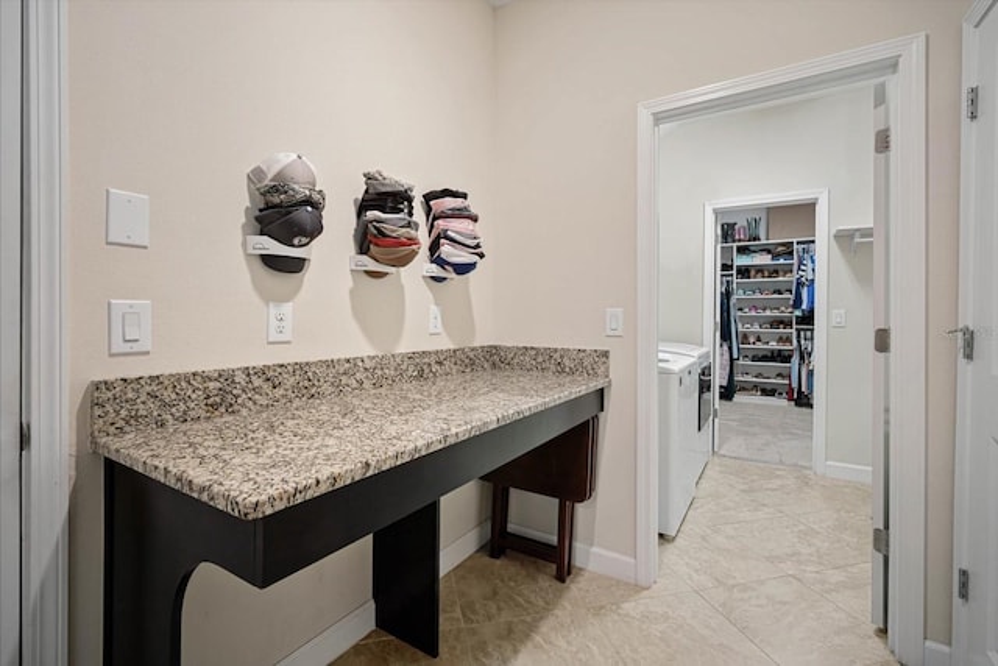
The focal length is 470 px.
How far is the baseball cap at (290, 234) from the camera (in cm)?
129.0
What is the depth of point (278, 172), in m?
1.27
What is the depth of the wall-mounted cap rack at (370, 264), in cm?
159.5
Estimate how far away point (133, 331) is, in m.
1.06
